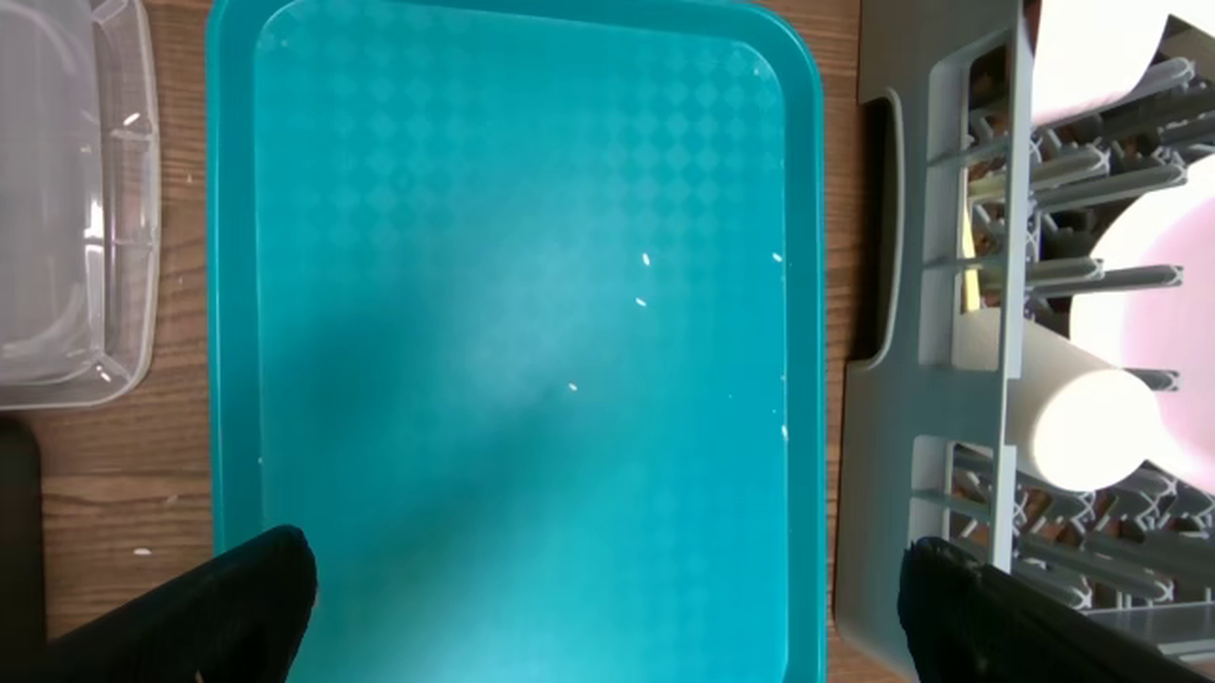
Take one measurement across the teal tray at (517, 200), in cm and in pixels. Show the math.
Physical span ≈ 30.1 cm
Edges: (211, 341), (822, 341)
Span in pixels = 822 − 211 = 611 px
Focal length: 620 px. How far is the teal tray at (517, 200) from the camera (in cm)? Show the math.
Depth = focal length × physical span ÷ span in pixels = 620 × 30.1 ÷ 611 = 30.5 cm
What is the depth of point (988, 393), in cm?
27.4
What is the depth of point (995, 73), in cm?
28.7
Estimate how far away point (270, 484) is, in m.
0.285
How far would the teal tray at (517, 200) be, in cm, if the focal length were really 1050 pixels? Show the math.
Depth = focal length × physical span ÷ span in pixels = 1050 × 30.1 ÷ 611 = 51.7 cm
